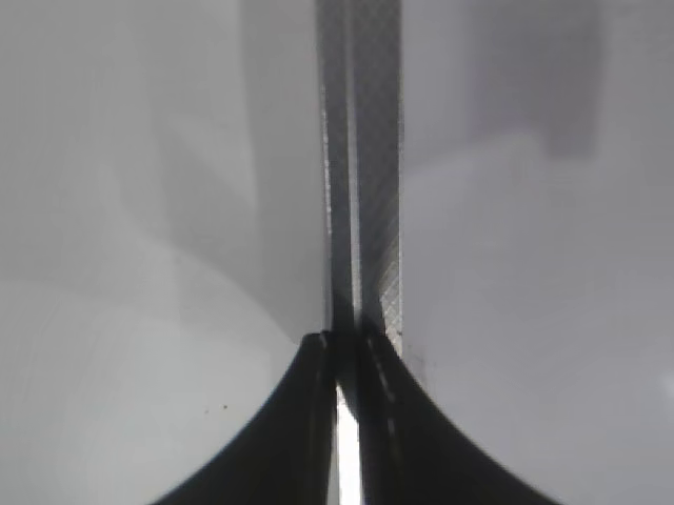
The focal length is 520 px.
Input: Tell me the distance from the viewpoint to the surface at 455,102.
Output: 11.6 centimeters.
Input: the depth at the surface at 421,300?
Output: 12.8 centimeters.
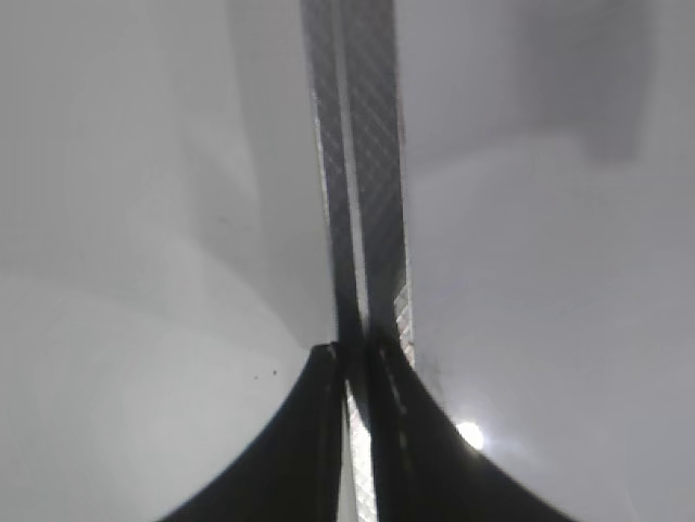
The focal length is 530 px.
Input: Tell me the distance from the viewpoint to the surface at 15,132.
Output: 11.7 centimeters.
Input: the depth at the surface at 242,169?
Output: 11.5 centimeters.
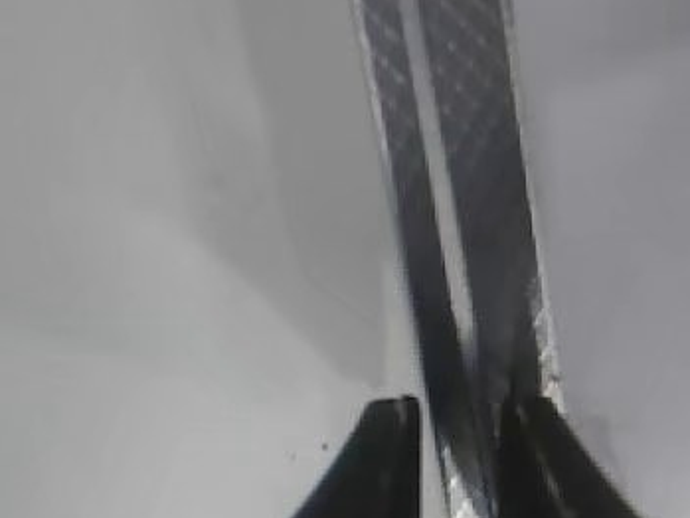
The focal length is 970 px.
Input: Tell me the distance from the viewpoint to the surface at 313,198.
Output: 12.7 centimeters.
Input: the depth at the surface at 230,479?
Output: 14.4 centimeters.
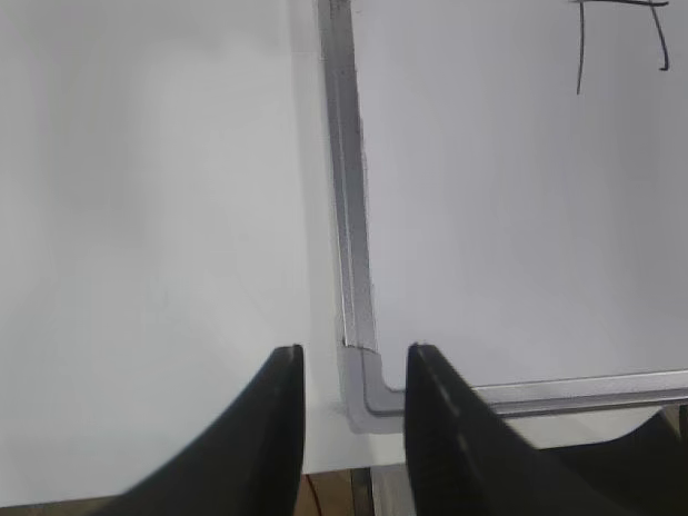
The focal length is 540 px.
Input: Tell me the distance from the viewpoint to the surface at 590,250.
Output: 29.3 centimeters.
Input: the depth at the surface at 339,408?
Output: 30.4 centimeters.
